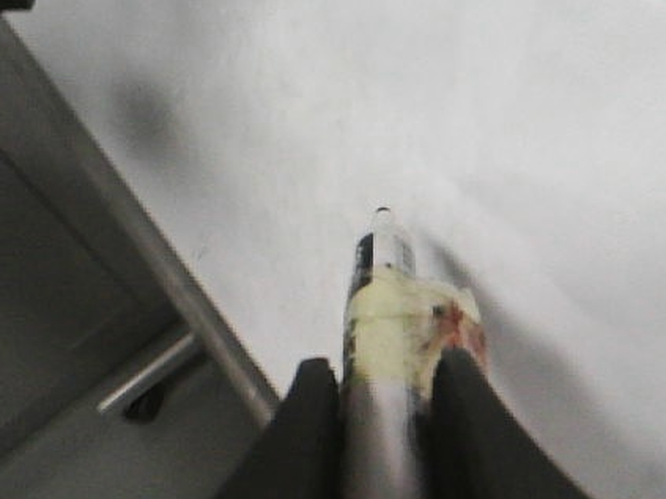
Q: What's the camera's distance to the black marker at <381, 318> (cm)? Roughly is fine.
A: 13cm
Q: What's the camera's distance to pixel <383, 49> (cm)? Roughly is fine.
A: 26cm
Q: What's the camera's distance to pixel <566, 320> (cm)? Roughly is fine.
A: 21cm
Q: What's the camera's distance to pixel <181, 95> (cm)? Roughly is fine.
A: 38cm
